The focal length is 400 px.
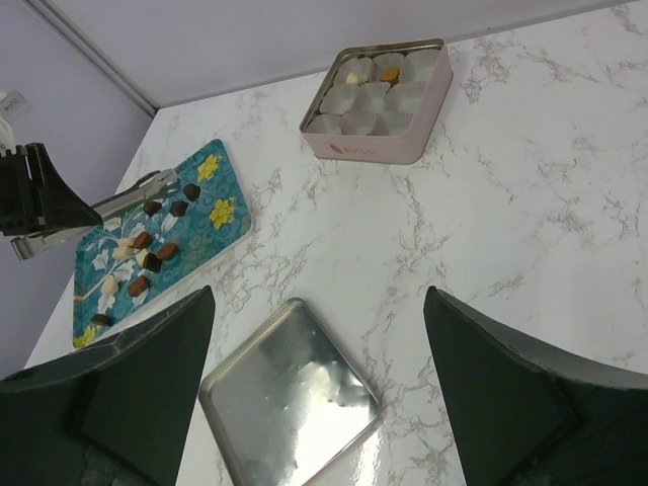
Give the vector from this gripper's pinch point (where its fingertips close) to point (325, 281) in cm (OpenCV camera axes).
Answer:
(0.6, 2.8, 36.4)

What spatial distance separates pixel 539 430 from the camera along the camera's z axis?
0.07 metres

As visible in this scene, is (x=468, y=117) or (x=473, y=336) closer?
(x=473, y=336)

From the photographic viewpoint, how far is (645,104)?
43.7 cm

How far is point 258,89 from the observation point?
0.80 metres

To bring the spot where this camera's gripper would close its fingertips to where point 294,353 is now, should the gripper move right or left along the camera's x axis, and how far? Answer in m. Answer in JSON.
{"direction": "left", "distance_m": 0.033}

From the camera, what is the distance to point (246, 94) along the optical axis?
2.664 feet

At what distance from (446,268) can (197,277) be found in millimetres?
379

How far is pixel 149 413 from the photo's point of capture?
0.312 ft

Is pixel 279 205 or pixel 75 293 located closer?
pixel 279 205

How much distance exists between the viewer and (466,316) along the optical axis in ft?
0.36

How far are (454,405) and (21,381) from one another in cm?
10.7

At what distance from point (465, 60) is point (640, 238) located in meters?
0.36

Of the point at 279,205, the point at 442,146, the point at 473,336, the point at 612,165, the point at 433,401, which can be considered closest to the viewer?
the point at 473,336

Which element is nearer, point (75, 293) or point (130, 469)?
point (130, 469)

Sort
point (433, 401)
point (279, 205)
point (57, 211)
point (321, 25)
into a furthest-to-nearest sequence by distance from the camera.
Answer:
point (321, 25) > point (279, 205) > point (57, 211) > point (433, 401)

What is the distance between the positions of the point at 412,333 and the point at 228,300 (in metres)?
0.27

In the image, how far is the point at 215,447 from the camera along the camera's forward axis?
47.3 centimetres

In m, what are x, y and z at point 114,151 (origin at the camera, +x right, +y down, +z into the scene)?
(-0.492, -0.220, 0.930)

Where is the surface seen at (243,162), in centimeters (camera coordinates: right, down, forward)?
(-14.1, -14.6, 71.0)

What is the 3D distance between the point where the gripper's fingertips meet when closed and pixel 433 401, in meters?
0.30

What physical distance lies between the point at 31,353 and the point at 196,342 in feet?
2.61

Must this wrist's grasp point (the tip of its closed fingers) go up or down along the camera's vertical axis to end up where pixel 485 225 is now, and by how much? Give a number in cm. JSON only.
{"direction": "up", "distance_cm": 4.2}

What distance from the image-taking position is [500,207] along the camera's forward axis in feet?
1.50

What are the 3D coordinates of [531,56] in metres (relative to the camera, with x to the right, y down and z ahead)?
(0.288, -0.259, 0.539)

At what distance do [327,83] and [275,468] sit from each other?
54.6 centimetres

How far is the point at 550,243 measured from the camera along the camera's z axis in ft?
1.35
